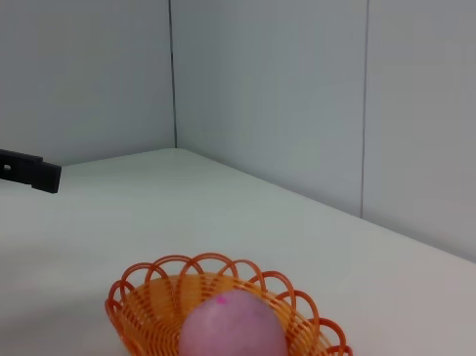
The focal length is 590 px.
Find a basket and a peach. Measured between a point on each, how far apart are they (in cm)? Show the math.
Basket: at (145, 288), depth ≈ 43.6 cm
Peach: at (234, 325), depth ≈ 34.3 cm
Gap across the image ≈ 5.5 cm
Depth gap = 43.6 − 34.3 = 9.3 cm
Total distance = √(gap across the image² + depth gap²) = √(5.5² + 9.3²) = 10.8 cm
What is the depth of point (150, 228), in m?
0.630
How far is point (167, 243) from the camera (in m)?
0.591
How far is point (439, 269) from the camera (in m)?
0.513
